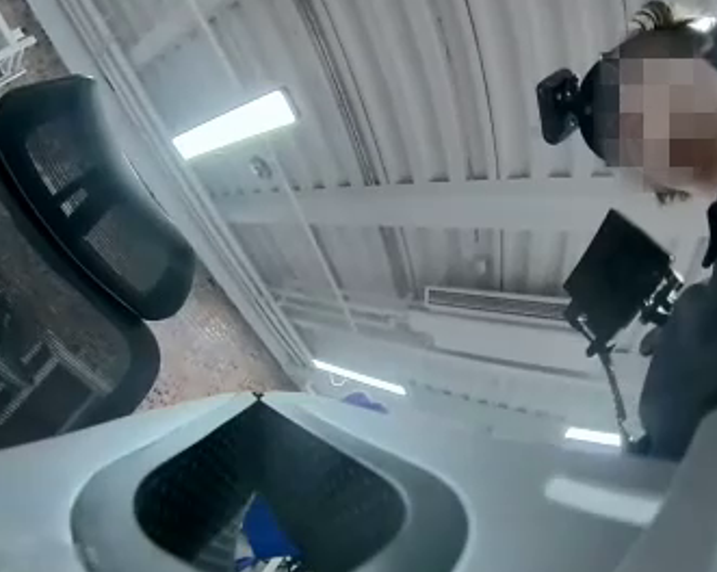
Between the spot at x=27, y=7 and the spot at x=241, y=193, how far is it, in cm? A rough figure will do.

274

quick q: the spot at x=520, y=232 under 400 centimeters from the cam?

Yes.

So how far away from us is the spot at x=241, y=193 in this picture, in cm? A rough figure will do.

301

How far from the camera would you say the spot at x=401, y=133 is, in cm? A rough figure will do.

204

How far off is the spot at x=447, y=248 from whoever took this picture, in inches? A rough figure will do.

104

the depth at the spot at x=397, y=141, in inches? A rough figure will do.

83

